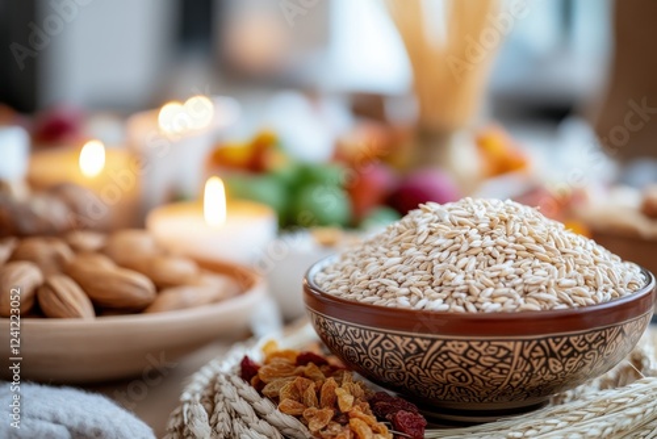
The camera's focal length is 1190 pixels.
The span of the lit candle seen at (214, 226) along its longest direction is 0.078m.
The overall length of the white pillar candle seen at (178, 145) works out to 0.092m.
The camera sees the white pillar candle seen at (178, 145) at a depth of 0.802m.
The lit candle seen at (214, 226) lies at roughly 0.712m from the camera.
